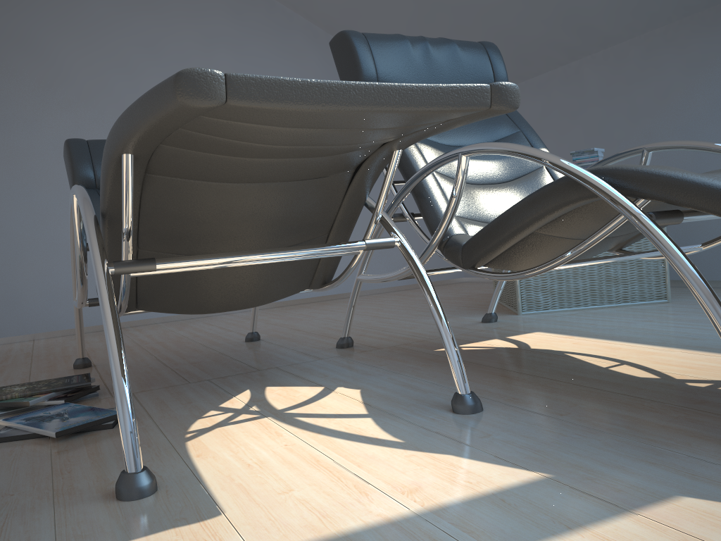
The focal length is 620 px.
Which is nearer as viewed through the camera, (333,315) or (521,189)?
(521,189)

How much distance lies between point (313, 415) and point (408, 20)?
353 cm

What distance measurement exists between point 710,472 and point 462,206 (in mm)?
1221

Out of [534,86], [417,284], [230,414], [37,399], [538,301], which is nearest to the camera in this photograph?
[230,414]

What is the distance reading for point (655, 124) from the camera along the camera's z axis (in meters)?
3.68

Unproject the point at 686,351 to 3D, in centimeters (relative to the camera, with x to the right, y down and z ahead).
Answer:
(101, 25, 193)

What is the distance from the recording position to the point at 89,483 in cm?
124

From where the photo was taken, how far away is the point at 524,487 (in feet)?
3.37

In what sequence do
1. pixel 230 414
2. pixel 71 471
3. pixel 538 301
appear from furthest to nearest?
pixel 538 301, pixel 230 414, pixel 71 471

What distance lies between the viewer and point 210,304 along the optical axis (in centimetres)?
186

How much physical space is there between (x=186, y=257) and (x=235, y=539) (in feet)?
2.28

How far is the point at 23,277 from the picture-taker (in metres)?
3.95

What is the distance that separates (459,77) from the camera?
255 cm

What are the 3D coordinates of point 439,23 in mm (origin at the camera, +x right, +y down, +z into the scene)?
(544, -1694, 4286)

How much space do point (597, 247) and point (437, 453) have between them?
101 cm

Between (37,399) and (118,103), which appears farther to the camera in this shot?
(118,103)

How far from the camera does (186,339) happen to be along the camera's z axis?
333 centimetres

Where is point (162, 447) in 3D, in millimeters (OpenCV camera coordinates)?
(-455, 406, 1433)

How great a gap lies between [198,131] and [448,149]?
1347 mm

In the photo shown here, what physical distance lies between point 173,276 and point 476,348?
114 cm

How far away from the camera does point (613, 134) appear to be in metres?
3.95

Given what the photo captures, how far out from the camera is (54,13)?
13.2 feet

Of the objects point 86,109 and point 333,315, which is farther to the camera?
point 86,109
